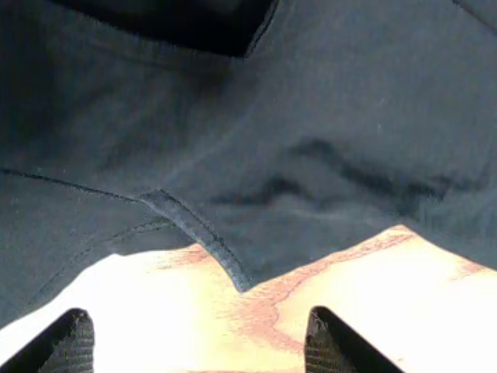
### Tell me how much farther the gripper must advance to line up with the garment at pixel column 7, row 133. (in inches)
2.4 in or so.

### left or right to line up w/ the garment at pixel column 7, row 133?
Left, as far as I can tell.

